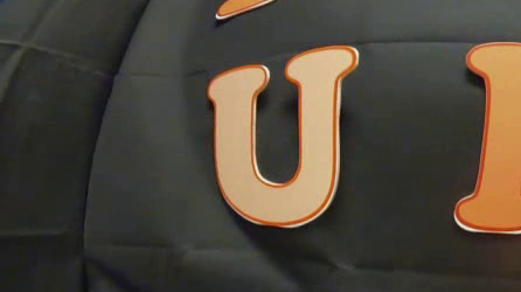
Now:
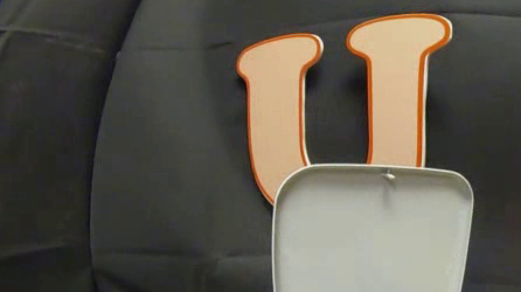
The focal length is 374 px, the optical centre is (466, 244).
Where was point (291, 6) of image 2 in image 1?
[250, 40]
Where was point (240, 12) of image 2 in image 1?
[212, 45]
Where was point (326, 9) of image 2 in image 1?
[274, 43]
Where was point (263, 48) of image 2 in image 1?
[227, 76]
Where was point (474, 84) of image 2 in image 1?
[384, 100]
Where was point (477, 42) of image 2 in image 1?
[387, 66]
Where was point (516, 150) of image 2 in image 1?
[415, 154]
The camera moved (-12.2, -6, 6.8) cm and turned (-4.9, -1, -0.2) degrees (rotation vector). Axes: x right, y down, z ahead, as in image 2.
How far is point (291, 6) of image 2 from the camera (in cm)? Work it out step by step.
Match in image 1: (250, 40)
Lens distortion: too large to triangulate
Depth by eye ≈ 39.9 cm
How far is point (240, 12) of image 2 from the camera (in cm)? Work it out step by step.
Match in image 1: (212, 45)
Lens distortion: too large to triangulate
Depth by eye ≈ 40.3 cm
